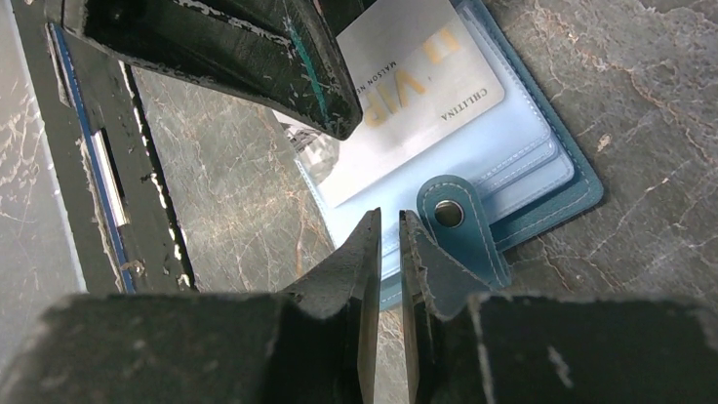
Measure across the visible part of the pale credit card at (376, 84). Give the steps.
Actual size ≈ 5.5 cm
Endpoints: (343, 32), (419, 152)
Apparent size = √((419 - 343)² + (152 - 32)²) = 142 px
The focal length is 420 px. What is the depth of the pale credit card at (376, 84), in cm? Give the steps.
Depth = focal length · actual size / apparent size = 420 · 5.5 / 142 = 16.3 cm
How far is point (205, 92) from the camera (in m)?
0.232
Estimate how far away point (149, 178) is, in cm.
26.2
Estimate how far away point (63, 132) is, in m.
0.311
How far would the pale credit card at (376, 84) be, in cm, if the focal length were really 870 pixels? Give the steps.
Depth = focal length · actual size / apparent size = 870 · 5.5 / 142 = 33.7 cm
